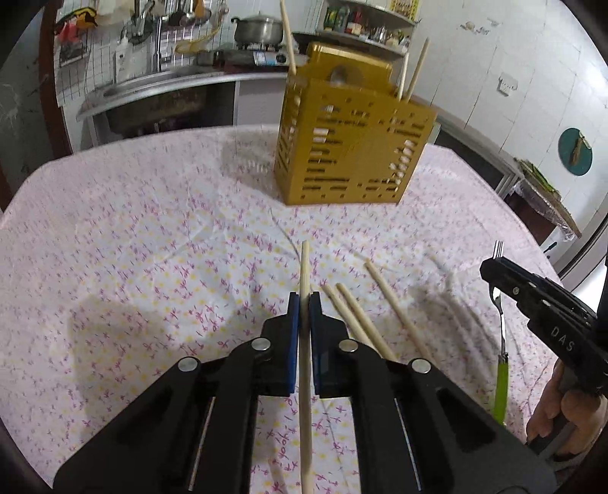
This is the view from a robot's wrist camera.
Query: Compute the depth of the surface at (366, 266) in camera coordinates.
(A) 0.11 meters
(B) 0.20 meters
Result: B
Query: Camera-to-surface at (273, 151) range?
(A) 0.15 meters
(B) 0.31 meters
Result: B
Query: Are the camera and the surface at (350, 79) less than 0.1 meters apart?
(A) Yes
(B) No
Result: B
